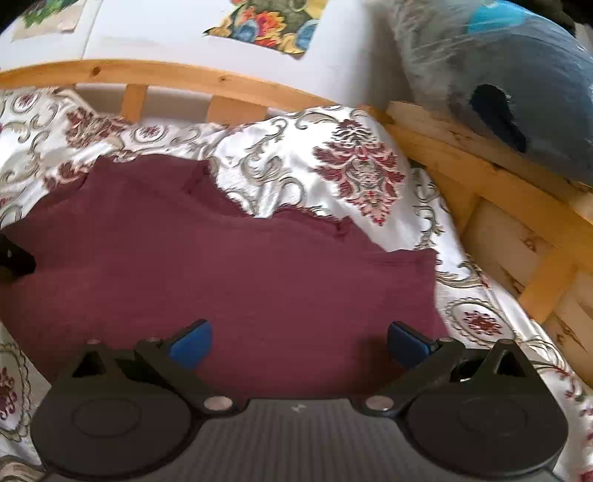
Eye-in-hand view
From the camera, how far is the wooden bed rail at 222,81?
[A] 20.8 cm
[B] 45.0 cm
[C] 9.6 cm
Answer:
[B] 45.0 cm
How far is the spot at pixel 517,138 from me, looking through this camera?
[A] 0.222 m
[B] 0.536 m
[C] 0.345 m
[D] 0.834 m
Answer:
[A] 0.222 m
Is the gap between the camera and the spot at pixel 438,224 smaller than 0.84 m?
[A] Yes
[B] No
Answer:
[A] Yes
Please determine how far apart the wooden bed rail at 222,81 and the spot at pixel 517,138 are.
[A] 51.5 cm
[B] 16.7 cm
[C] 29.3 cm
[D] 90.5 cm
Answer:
[A] 51.5 cm
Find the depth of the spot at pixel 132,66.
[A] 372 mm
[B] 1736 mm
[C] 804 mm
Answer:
[A] 372 mm
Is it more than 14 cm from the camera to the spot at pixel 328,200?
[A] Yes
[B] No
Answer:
[A] Yes
